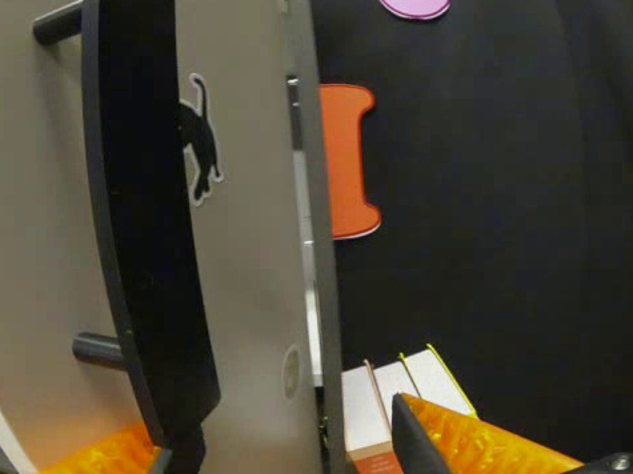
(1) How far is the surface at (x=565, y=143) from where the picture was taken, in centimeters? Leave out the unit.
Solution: 73.3
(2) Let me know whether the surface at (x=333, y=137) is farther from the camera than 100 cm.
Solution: No.
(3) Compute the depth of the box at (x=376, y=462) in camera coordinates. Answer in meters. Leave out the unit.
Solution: 0.351
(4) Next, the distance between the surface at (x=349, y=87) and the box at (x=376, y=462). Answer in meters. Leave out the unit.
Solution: 0.656
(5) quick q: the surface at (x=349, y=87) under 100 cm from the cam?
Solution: Yes.
